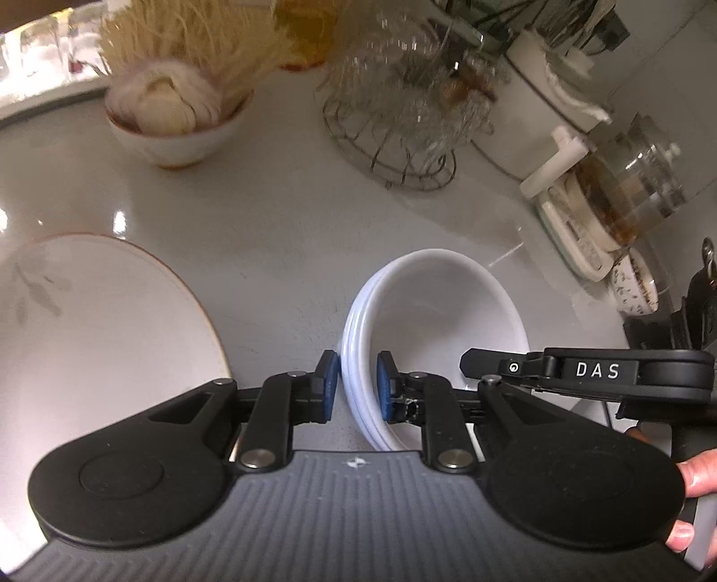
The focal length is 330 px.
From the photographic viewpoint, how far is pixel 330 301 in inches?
9.80

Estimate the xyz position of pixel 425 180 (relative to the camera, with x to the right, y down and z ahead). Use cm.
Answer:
(7.2, -10.9, 34.8)

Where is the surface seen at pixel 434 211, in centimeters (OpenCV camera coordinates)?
(7.8, -7.2, 33.7)

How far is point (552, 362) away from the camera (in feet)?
0.523

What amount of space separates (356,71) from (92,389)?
1.015 feet

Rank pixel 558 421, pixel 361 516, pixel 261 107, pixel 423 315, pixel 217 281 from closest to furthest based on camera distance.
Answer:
pixel 361 516, pixel 558 421, pixel 423 315, pixel 217 281, pixel 261 107

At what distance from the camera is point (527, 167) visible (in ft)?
1.361

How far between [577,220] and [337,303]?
393 mm

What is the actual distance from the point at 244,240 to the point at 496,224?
28.6 centimetres

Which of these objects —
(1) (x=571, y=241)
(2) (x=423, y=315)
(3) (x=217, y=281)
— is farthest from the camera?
(1) (x=571, y=241)

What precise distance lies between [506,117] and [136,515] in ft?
1.593

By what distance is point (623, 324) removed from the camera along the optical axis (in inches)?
17.41

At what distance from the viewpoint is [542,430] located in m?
0.064

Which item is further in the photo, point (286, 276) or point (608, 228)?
point (608, 228)

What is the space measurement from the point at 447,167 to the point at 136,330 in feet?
1.169

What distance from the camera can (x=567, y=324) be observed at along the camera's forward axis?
1.204 feet

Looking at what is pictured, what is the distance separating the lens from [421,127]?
26.5 cm

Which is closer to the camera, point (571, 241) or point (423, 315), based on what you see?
point (423, 315)

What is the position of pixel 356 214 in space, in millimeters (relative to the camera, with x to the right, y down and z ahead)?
(-2, -59, 293)

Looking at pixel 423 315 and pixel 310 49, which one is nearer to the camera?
pixel 423 315

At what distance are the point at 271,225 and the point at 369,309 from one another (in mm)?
142

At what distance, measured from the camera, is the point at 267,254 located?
0.801ft

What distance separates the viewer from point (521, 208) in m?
0.419
